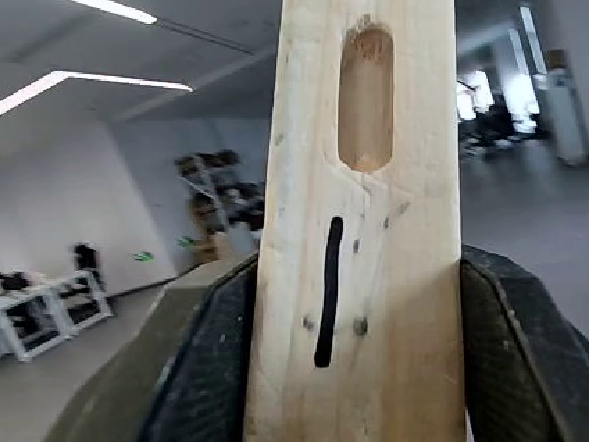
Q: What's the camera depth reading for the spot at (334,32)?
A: 9.5 cm
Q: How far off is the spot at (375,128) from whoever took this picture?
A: 9.1 cm
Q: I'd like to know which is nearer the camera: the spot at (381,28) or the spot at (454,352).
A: the spot at (454,352)
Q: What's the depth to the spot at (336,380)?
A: 7.4 cm
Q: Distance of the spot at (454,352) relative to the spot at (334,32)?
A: 7.2 cm
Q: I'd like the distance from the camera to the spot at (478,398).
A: 6.8 cm
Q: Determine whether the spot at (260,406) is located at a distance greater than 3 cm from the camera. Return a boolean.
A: true
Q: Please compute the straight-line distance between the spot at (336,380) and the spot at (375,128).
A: 5.2 cm
